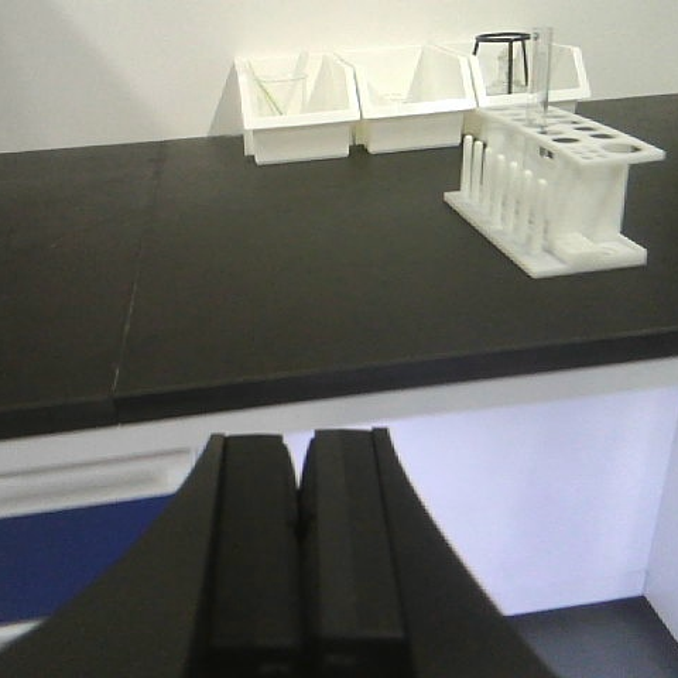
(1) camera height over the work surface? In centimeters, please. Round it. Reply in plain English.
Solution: The camera is at 26 cm.
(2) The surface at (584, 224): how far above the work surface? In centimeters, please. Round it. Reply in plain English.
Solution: Its height is 3 cm.
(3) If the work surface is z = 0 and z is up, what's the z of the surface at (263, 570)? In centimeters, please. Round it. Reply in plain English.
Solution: It's 18 cm up.
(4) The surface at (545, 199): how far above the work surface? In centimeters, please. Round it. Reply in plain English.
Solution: Its height is 5 cm.
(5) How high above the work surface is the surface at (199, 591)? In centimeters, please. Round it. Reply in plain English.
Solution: It's 19 cm up.
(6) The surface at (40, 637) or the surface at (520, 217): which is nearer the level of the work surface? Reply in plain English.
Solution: It's the surface at (520, 217).
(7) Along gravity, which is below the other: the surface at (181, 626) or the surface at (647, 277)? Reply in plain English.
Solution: It's the surface at (647, 277).
